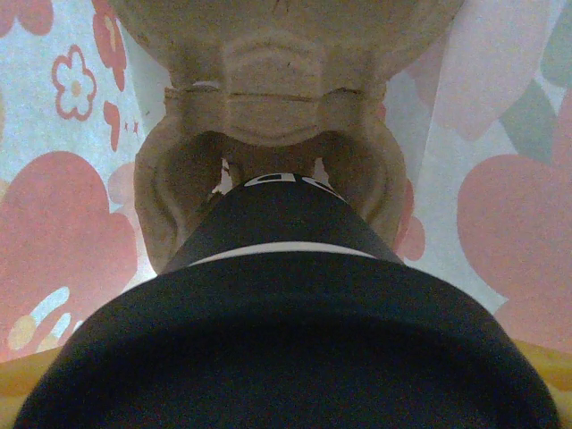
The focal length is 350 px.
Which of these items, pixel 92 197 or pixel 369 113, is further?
pixel 92 197

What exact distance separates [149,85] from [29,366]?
0.397ft

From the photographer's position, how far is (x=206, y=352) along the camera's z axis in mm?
47

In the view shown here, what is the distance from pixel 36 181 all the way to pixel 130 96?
0.06 meters

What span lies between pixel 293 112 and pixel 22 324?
165mm

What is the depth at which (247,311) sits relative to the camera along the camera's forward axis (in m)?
0.05

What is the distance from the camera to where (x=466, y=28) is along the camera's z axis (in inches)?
6.03

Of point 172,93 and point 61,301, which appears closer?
point 172,93

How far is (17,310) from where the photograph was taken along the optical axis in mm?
167

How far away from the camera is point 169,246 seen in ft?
0.51

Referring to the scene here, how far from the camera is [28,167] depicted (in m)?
0.15

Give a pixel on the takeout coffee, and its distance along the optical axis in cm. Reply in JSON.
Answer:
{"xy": [286, 340], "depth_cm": 4.7}

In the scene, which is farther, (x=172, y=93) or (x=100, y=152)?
(x=100, y=152)

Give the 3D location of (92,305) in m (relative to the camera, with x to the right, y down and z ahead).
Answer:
(-0.097, 0.045, 0.172)

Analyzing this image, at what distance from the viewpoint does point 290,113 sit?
0.14 metres

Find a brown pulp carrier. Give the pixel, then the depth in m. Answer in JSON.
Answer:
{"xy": [267, 99], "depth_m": 0.135}

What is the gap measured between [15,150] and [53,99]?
2.8 centimetres

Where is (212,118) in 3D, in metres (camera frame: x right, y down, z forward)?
(-0.029, -0.038, 0.136)

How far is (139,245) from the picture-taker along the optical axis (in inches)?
6.79
